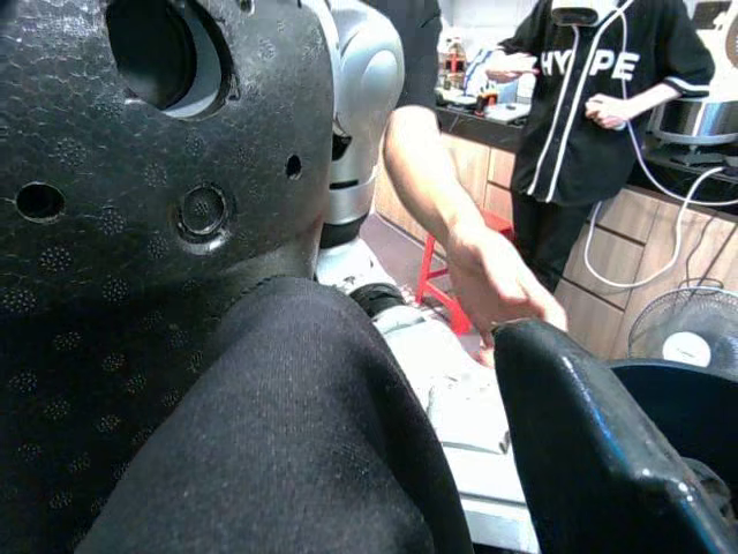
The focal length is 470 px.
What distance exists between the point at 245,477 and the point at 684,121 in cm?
144.4

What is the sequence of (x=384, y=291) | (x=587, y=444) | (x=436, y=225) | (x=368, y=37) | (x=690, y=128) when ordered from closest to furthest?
(x=587, y=444)
(x=368, y=37)
(x=384, y=291)
(x=436, y=225)
(x=690, y=128)

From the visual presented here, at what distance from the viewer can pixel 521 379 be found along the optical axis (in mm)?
84

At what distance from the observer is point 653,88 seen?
1.117m

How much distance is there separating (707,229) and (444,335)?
1147mm

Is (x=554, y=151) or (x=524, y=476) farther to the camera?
(x=554, y=151)

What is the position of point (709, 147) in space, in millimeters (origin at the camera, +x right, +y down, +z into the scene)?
(885, -348, 1181)

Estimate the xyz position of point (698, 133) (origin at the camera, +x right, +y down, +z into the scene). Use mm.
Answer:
(840, -377, 1161)

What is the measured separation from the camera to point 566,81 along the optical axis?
3.831ft

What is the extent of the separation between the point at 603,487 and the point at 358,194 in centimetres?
32.3

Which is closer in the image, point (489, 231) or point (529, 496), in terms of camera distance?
point (529, 496)

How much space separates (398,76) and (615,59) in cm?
108.8

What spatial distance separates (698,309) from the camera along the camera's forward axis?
3.749 ft

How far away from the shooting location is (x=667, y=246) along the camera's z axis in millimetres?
1216

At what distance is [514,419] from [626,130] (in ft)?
4.315

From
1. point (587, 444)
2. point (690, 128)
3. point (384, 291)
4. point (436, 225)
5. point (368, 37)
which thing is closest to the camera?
point (587, 444)

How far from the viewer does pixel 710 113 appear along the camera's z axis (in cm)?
113.3

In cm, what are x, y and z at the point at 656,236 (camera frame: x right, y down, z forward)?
(77.7, -12.2, 123.0)

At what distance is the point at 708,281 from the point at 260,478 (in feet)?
4.581

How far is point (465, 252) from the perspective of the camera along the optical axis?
43.4 centimetres

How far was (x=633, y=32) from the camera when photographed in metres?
1.076

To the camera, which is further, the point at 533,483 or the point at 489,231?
the point at 489,231

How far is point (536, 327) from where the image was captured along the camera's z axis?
3.39 inches
